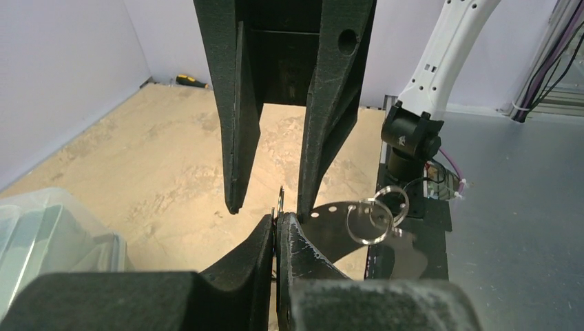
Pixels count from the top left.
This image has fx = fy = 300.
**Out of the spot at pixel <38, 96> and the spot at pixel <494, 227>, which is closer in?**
spot at pixel <494, 227>

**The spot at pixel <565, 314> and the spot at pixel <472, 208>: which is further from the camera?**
spot at pixel <472, 208>

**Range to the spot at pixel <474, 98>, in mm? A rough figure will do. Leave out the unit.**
715

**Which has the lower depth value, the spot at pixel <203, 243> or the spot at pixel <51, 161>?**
spot at pixel <203, 243>

